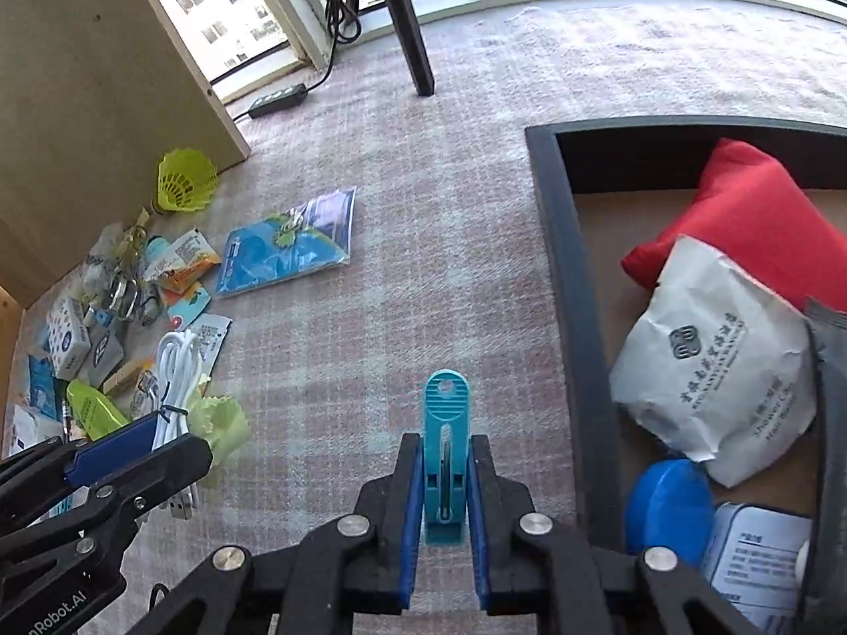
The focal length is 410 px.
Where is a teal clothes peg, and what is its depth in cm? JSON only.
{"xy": [444, 462], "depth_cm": 10.7}
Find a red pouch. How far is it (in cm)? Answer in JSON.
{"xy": [770, 222], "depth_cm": 13.1}
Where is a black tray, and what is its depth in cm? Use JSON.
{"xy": [567, 308], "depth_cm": 14.1}
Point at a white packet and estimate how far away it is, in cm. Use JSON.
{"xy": [717, 362], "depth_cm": 12.8}
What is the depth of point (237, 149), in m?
0.30
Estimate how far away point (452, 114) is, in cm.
25.9
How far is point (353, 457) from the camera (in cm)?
19.2
